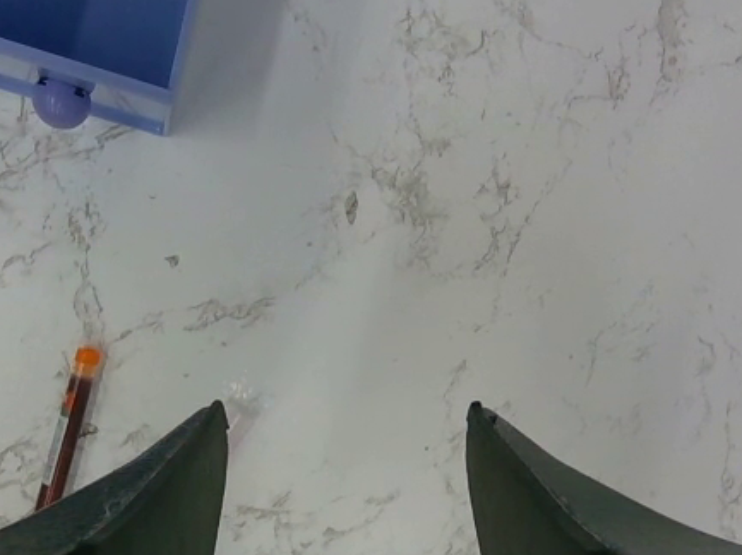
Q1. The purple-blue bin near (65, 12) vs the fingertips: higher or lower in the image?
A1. In the image, the purple-blue bin near (65, 12) appears higher than the fingertips.

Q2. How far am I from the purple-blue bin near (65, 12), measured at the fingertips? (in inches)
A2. The gap is 8.4 inches.

